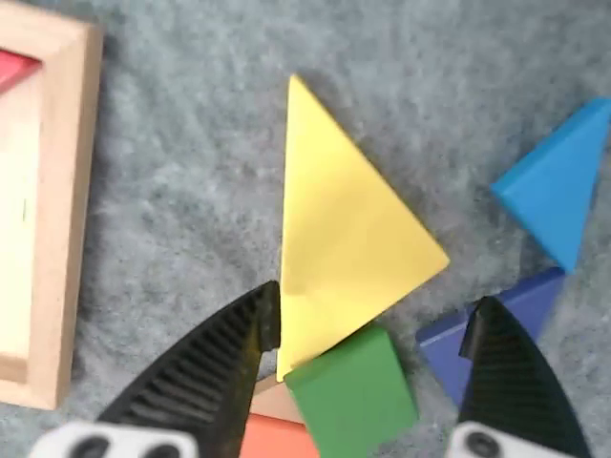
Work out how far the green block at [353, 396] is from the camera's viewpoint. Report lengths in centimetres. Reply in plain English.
The depth at the green block at [353, 396] is 13.9 cm.
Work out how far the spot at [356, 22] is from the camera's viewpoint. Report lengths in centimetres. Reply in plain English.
The depth at the spot at [356, 22] is 10.7 cm.
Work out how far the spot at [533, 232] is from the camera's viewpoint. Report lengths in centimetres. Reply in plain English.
The depth at the spot at [533, 232] is 12.0 cm.
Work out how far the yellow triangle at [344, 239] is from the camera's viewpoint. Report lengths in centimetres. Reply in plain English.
The depth at the yellow triangle at [344, 239] is 12.4 cm.
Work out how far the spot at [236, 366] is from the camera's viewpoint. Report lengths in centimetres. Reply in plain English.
The depth at the spot at [236, 366] is 9.2 cm.
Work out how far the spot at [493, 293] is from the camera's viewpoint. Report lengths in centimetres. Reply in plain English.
The depth at the spot at [493, 293] is 13.7 cm.
